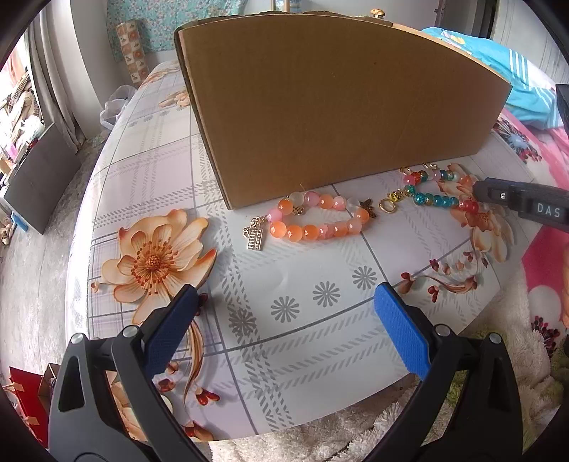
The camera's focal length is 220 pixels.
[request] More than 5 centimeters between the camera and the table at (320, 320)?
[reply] Yes
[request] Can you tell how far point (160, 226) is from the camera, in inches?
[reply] 5 inches
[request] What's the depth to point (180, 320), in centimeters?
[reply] 9 centimeters
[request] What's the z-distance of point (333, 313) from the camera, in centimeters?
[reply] 11 centimeters
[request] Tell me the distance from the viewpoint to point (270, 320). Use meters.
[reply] 0.11 meters
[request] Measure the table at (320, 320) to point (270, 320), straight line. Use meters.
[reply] 0.03 meters
